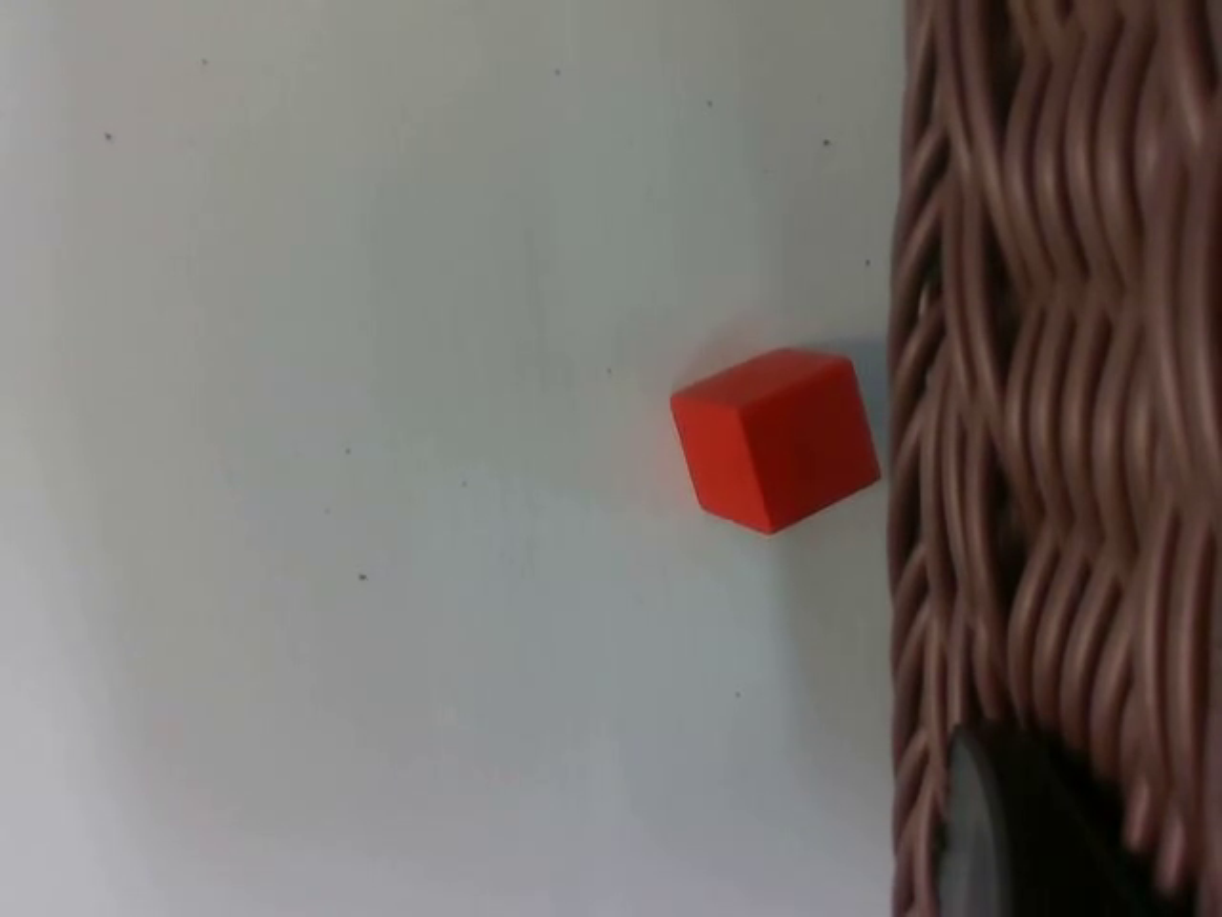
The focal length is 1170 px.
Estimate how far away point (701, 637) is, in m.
0.269
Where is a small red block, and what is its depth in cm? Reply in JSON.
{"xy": [774, 440], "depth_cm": 23.5}
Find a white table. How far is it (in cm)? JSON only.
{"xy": [382, 476], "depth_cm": 23.2}
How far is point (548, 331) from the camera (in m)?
0.242
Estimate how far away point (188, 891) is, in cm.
22.7
